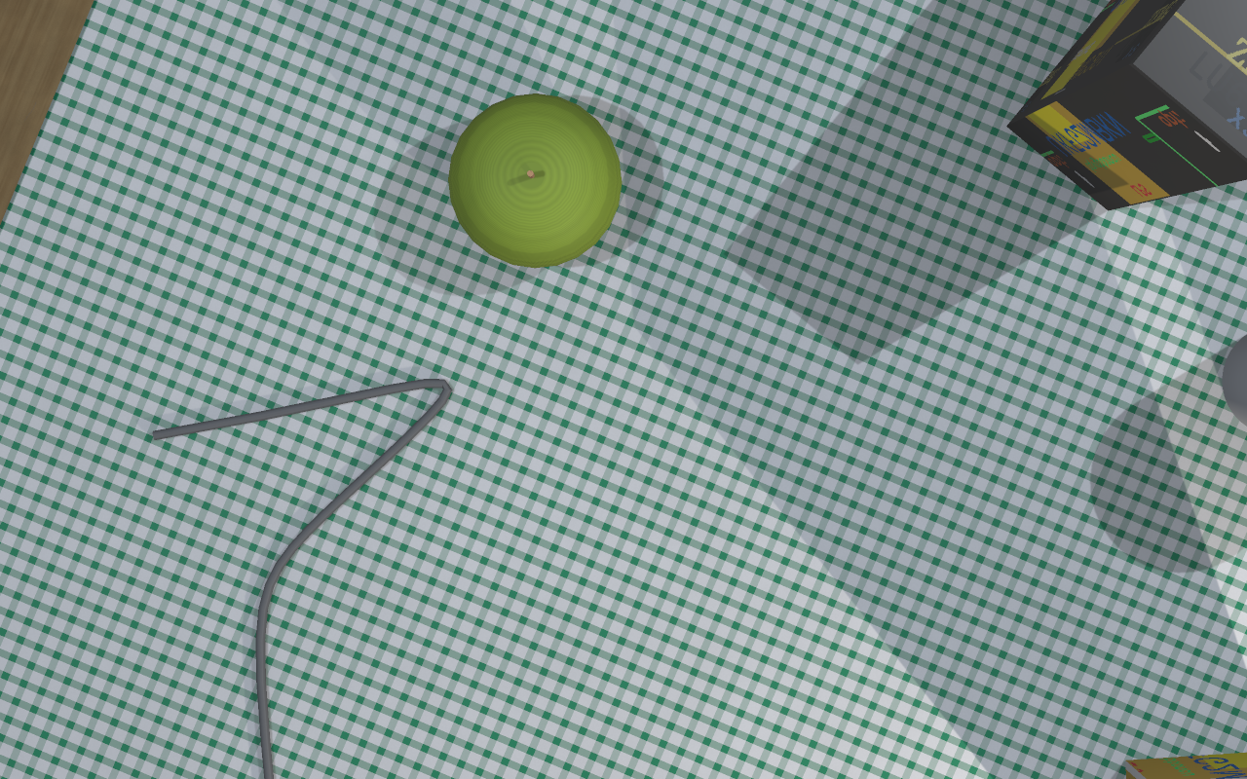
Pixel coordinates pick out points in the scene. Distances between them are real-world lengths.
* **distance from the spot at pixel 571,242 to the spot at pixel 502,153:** 0.05 m
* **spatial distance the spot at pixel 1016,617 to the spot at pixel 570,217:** 0.27 m
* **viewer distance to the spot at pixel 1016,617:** 0.84 m
